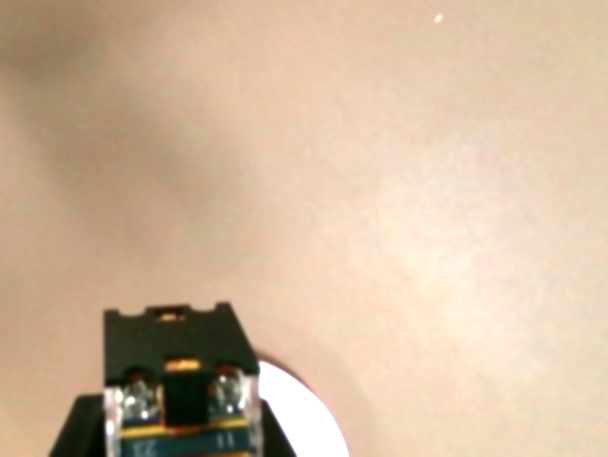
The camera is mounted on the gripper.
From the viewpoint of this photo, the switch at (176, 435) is 11.9cm away.
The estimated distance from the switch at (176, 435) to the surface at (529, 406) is 42.6cm.
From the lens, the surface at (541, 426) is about 49.8cm away.
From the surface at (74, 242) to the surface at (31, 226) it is 3.4cm.
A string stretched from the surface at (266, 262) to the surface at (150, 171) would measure 10.5cm.
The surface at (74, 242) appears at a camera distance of 47.2cm.
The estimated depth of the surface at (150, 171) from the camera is 46.8cm.
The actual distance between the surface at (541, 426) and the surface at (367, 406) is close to 12.1cm.
